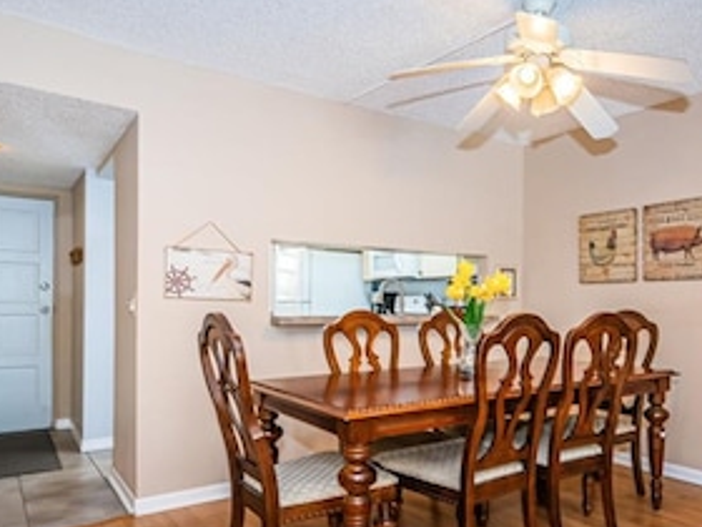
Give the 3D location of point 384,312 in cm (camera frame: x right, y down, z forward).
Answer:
(27, 34, 400)

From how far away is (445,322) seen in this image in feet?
11.3

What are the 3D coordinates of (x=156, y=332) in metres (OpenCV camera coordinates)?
(-0.93, 0.39, 3.43)

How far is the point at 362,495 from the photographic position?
1.91m

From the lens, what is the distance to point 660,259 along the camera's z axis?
339 centimetres

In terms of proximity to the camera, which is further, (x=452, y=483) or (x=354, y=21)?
(x=354, y=21)

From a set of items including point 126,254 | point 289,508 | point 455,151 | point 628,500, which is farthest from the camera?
point 455,151

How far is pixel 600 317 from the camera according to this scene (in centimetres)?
227

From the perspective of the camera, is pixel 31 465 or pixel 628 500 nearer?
pixel 628 500

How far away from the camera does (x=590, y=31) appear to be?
268cm

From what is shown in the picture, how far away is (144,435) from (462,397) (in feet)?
6.33

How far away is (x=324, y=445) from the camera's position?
370cm

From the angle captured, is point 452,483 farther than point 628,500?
No

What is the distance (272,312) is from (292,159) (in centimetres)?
90

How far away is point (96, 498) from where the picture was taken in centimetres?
365

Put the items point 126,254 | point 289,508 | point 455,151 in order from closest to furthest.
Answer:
point 289,508 < point 126,254 < point 455,151

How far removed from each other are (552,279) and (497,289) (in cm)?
181

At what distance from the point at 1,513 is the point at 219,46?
259 cm

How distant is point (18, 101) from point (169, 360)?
1383 mm

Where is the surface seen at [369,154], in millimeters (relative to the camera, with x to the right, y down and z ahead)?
(190, -665, 4005)

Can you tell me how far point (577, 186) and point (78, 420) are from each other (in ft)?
13.8

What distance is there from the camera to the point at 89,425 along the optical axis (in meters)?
4.96

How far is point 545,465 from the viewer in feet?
7.66
